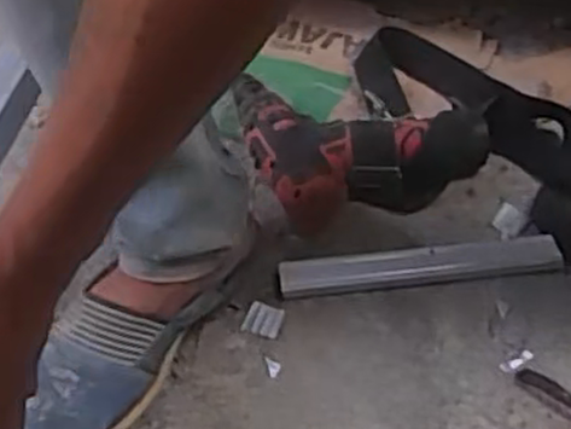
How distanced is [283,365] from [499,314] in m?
0.178

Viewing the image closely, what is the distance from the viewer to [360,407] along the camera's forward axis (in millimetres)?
668

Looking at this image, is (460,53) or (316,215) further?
(460,53)

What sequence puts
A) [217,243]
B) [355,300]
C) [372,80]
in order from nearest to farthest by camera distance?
[217,243], [355,300], [372,80]

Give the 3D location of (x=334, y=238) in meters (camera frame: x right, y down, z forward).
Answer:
(0.042, 0.020, 0.750)

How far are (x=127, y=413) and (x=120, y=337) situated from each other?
0.055 metres

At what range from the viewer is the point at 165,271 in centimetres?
63.3

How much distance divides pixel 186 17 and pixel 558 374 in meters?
0.478

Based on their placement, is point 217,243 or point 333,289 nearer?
point 217,243

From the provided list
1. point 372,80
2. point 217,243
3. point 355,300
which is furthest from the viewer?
point 372,80

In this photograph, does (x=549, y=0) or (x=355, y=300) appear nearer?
(x=355, y=300)

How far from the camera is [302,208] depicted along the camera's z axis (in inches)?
29.80

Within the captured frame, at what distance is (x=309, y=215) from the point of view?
75.5cm

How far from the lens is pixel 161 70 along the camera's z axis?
32.5cm

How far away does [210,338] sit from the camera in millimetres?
704

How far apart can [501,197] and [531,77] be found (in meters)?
0.153

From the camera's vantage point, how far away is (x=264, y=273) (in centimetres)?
73.5

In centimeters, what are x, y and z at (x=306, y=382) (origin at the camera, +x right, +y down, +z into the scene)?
(1.6, 12.9, 68.3)

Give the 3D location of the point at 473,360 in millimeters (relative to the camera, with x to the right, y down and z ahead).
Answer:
(146, 113, 686)

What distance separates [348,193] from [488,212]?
126mm

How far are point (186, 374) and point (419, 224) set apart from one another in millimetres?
234

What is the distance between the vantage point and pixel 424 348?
691 mm

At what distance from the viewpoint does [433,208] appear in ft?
2.567
